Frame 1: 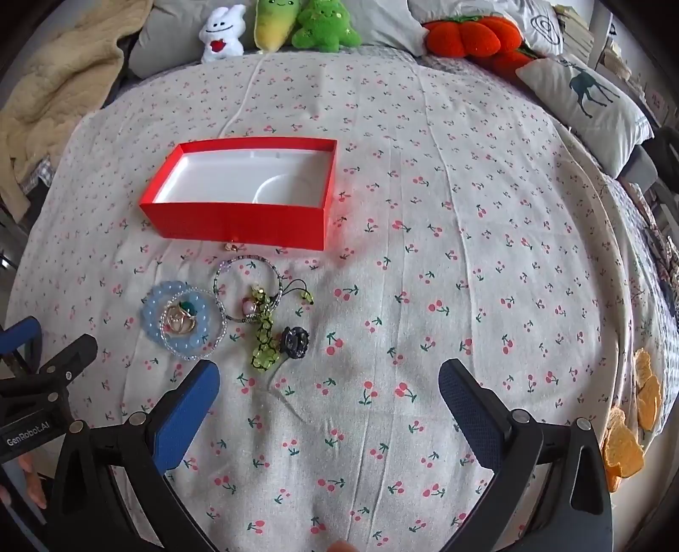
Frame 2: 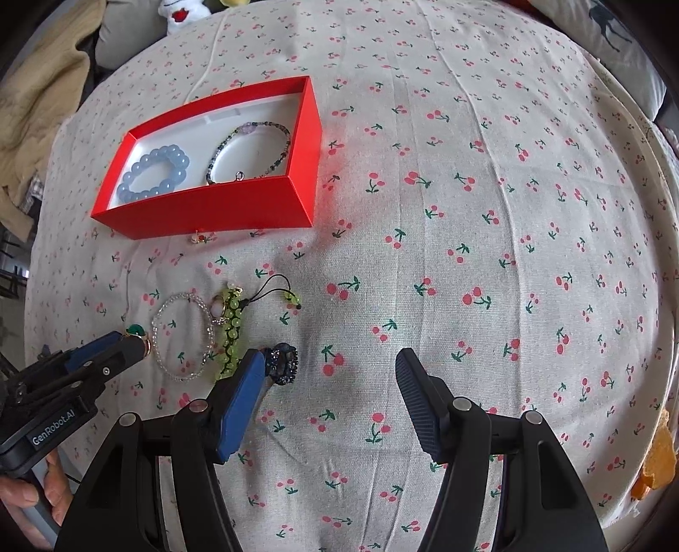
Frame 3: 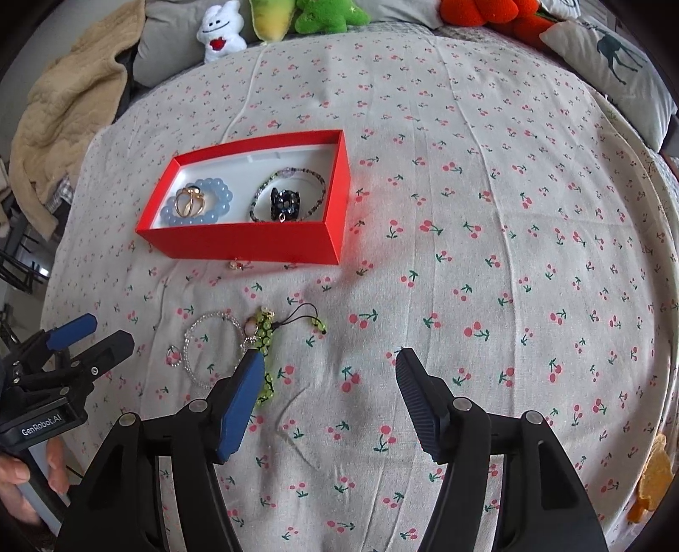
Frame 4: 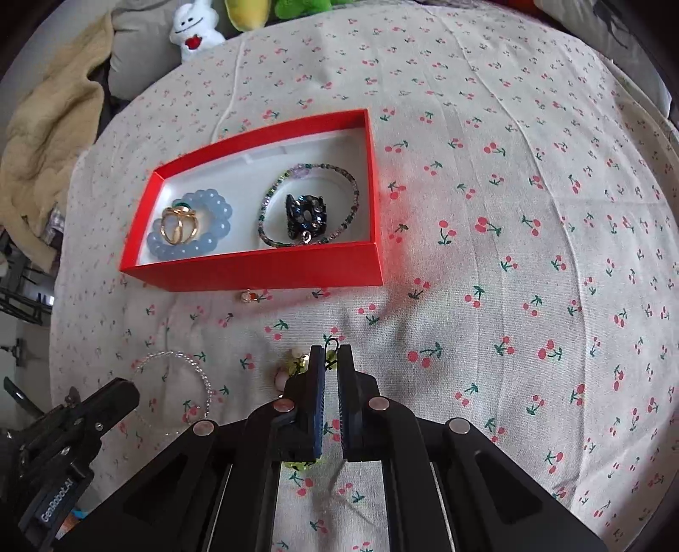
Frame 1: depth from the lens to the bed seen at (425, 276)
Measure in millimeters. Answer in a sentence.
From where the picture was taken, the bed seen at (425, 276) is about 220 millimetres away.
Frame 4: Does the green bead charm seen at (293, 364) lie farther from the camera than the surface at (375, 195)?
yep
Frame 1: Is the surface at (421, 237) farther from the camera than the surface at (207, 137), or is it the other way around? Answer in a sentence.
Looking at the surface at (421, 237) and the surface at (207, 137), the one further back is the surface at (207, 137).
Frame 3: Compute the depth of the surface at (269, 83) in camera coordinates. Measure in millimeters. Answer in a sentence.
In camera coordinates, the surface at (269, 83) has a depth of 304 millimetres.
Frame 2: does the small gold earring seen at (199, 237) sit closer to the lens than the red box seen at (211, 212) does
nope
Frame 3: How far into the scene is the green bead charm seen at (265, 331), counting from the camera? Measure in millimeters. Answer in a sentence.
Measured from the camera, the green bead charm seen at (265, 331) is 184 millimetres away.
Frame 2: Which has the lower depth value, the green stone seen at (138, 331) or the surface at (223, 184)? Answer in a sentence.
Comparing how far the green stone seen at (138, 331) and the surface at (223, 184) are from the camera, the nearer is the surface at (223, 184).
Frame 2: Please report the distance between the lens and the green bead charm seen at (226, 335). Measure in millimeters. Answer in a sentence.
The green bead charm seen at (226, 335) sits 155 millimetres from the camera.
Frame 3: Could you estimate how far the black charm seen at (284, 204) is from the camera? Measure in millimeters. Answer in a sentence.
Seen from the camera, the black charm seen at (284, 204) lies at a depth of 174 millimetres.
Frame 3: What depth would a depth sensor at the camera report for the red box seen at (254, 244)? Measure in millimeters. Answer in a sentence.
The distance between the lens and the red box seen at (254, 244) is 184 millimetres.
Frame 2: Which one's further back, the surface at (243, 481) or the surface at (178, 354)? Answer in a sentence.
Between the surface at (243, 481) and the surface at (178, 354), the one lying at greater depth is the surface at (178, 354).
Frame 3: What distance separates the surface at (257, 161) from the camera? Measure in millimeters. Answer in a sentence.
From where the picture was taken, the surface at (257, 161) is about 209 millimetres away.
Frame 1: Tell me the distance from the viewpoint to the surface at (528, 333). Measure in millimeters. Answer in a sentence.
The camera sees the surface at (528, 333) at a depth of 196 millimetres.
